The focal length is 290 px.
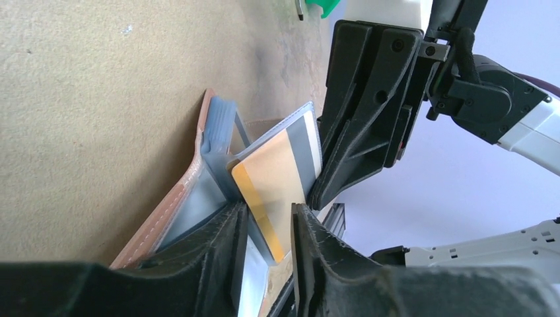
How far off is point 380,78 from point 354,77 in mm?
17

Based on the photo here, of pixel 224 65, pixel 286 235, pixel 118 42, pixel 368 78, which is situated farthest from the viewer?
pixel 224 65

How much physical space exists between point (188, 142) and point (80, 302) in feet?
0.50

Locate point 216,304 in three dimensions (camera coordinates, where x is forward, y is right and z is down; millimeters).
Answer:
(77, -18, 40)

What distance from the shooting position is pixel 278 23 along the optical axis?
0.33m

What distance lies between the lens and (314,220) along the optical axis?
0.365 ft

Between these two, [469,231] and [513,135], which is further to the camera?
[469,231]

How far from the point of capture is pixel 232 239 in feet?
0.32

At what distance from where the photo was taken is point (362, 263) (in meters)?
0.07

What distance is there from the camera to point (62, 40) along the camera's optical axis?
107 mm

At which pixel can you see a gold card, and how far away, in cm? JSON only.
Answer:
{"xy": [271, 179], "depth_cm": 14.4}

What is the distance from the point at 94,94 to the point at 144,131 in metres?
0.03

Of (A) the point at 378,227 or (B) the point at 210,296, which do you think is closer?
(B) the point at 210,296

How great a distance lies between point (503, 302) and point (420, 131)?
2.327 ft

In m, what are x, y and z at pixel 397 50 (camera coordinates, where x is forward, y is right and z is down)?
(0.180, 0.072, -0.070)

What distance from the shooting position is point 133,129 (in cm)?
13.7

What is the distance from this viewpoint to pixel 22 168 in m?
0.09

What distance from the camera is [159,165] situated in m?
0.15
